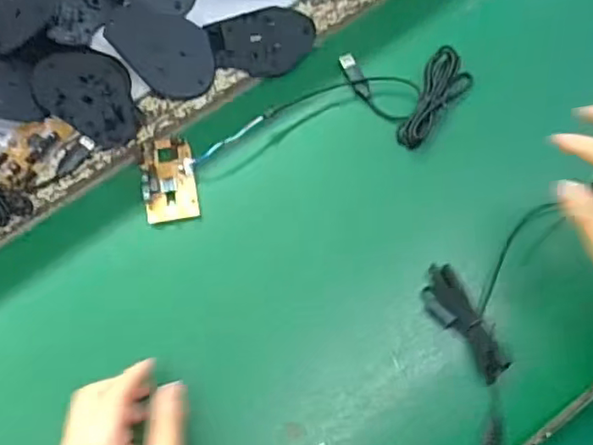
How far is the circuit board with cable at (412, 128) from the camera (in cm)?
51.7
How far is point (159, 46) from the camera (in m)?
0.528
